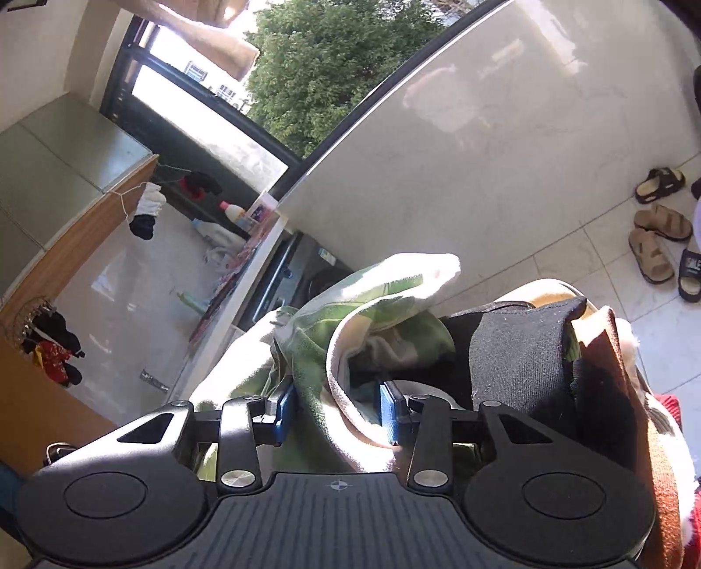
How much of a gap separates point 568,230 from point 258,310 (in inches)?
59.03

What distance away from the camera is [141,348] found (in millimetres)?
1387

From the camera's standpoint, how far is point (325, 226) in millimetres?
1648

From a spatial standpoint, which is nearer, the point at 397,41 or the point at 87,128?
the point at 397,41

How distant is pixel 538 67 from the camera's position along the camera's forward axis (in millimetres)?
828

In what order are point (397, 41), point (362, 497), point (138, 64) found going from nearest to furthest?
1. point (362, 497)
2. point (397, 41)
3. point (138, 64)

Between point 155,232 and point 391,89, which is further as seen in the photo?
point 155,232

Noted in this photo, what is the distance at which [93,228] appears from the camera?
1.23 metres

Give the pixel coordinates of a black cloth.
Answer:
[517, 350]

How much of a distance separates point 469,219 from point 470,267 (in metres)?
0.28

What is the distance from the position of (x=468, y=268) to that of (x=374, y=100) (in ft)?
3.11

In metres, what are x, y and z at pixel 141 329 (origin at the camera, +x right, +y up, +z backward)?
(-0.935, -0.118, -1.420)

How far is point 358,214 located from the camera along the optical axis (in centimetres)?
154.5

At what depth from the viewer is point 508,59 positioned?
33.65 inches

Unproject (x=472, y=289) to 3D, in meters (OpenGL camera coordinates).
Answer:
(0.764, 0.091, -1.682)

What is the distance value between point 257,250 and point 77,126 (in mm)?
1304

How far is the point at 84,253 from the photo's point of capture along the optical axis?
49.83 inches

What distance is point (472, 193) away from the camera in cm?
131.8
